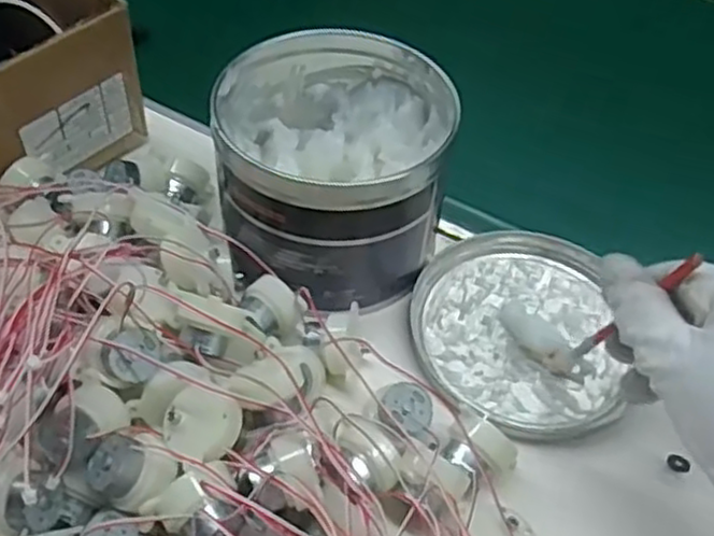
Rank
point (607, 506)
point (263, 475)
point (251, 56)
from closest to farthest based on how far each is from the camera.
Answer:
point (263, 475)
point (607, 506)
point (251, 56)

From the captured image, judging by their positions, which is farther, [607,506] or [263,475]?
[607,506]

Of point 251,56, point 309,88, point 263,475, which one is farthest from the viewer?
point 309,88

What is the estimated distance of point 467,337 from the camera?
424 millimetres

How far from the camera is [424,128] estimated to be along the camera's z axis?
436 mm

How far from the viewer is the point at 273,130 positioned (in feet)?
1.513

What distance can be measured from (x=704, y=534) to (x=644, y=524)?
2.7 cm

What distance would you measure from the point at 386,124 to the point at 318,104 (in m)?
0.047

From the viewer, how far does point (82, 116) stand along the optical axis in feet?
1.458

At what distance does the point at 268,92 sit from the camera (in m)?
0.447

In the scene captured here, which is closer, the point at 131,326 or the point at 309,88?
the point at 131,326

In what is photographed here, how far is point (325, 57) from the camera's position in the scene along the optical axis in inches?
17.56

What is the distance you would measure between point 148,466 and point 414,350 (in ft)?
0.523

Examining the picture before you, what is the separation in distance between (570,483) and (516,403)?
0.047 metres

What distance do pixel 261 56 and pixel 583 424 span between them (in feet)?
0.844

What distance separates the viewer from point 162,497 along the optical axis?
29.9cm

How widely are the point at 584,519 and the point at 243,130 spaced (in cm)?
27.7

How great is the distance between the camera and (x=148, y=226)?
39.5 centimetres

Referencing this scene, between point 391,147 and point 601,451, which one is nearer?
point 601,451

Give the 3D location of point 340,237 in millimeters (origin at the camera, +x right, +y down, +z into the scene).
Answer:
(-9, -16, 396)

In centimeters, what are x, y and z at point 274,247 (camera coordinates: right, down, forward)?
(-4.4, -1.1, 40.9)

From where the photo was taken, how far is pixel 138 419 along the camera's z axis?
338 mm

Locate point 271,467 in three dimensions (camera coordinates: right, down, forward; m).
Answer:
(-0.035, 0.081, 0.313)
